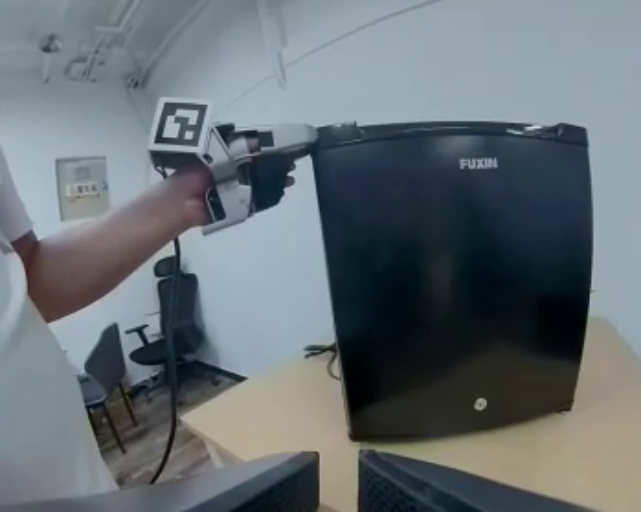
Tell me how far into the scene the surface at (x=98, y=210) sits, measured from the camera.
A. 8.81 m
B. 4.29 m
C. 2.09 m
C

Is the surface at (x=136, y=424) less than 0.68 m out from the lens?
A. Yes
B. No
B

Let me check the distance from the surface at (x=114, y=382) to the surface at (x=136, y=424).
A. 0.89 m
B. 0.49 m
B

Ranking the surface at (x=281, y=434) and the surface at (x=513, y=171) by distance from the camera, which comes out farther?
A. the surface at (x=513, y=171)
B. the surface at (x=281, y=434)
B

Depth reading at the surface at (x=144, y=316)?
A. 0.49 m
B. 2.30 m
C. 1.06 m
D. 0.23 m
B

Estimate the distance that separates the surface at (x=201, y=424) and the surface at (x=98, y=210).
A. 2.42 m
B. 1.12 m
A

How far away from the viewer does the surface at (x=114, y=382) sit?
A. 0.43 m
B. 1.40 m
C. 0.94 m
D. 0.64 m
B

